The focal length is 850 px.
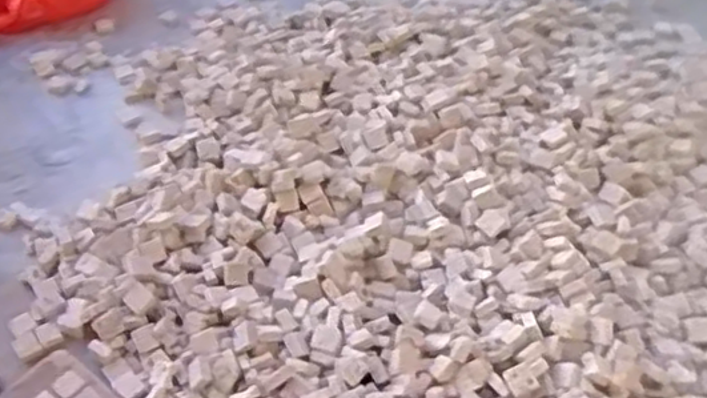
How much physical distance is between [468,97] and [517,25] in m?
0.141

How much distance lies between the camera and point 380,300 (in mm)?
553

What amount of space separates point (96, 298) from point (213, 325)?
0.080 m

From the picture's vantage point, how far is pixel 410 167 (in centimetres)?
63.1

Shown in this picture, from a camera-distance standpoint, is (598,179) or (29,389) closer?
(29,389)

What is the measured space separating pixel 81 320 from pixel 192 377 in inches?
3.45

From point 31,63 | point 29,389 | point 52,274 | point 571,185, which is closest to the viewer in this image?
point 29,389

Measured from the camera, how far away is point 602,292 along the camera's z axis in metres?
0.553

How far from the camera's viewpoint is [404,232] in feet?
1.938

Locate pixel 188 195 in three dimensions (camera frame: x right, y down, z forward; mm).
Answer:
(-118, -3, 600)

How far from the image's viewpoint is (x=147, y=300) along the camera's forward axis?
529 millimetres

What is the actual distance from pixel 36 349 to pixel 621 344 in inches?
13.89

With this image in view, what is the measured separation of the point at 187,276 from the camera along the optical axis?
55.2 cm

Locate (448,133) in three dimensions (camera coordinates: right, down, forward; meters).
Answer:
(0.071, -0.050, 0.656)

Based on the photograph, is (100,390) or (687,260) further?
(687,260)

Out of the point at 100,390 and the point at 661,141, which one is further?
the point at 661,141

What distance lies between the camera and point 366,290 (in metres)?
0.555

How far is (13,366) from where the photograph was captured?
50.5cm

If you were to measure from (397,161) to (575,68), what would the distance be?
213 millimetres

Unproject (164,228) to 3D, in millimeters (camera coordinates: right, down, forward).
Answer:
(-129, 20, 568)

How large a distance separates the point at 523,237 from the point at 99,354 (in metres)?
0.290

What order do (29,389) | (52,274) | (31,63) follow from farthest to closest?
(31,63) > (52,274) > (29,389)

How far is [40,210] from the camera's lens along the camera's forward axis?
59.5 cm
